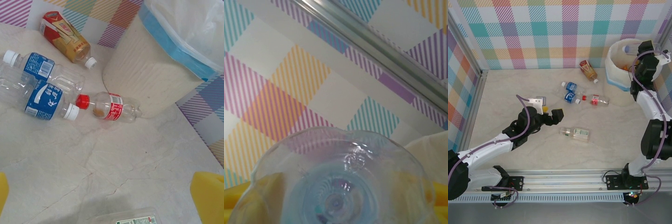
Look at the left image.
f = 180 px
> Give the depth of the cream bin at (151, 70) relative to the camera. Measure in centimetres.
41.0 cm
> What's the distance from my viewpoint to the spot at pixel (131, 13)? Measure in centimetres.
64.0 cm
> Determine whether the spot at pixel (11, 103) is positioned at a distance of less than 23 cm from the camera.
no
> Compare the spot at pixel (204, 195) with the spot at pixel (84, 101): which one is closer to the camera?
the spot at pixel (204, 195)
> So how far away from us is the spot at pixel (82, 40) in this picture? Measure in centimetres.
47.9 cm
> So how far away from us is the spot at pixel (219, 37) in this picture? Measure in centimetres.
33.1 cm
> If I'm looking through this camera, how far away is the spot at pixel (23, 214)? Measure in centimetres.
23.0 cm
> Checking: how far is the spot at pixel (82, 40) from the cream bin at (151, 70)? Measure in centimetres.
20.4 cm
